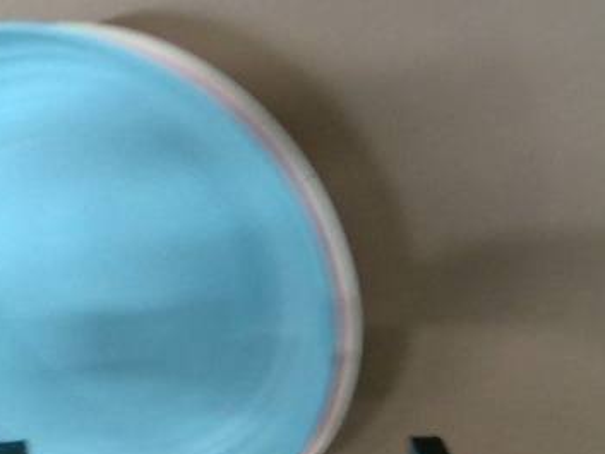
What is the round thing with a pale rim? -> It looks like a light blue plate or shallow dish.
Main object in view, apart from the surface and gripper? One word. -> Plate
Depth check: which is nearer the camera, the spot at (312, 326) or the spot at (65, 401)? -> spot at (312, 326)
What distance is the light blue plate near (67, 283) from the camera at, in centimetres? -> 24.9
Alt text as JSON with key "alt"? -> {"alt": "Blurry close-up of part of a round light blue plate with a pale rim on a brown surface"}
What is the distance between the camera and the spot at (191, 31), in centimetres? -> 22.6
